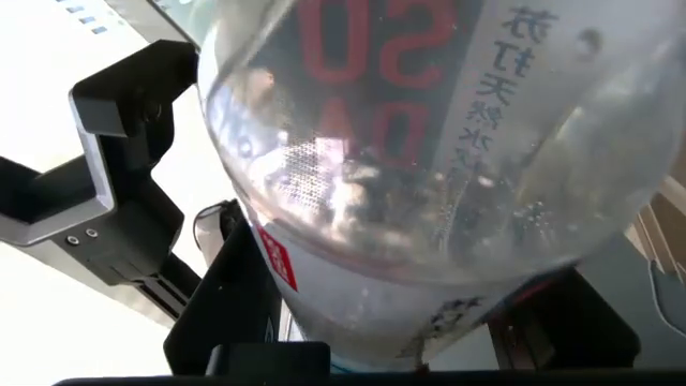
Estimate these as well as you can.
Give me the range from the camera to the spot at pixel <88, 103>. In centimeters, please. 17.6 cm
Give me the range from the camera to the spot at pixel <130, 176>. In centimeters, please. 23.6 cm
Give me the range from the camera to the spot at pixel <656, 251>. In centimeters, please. 94.1 cm
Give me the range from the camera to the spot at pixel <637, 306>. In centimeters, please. 106.8 cm
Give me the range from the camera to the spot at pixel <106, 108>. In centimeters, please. 17.8 cm
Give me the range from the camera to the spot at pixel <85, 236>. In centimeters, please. 25.3 cm
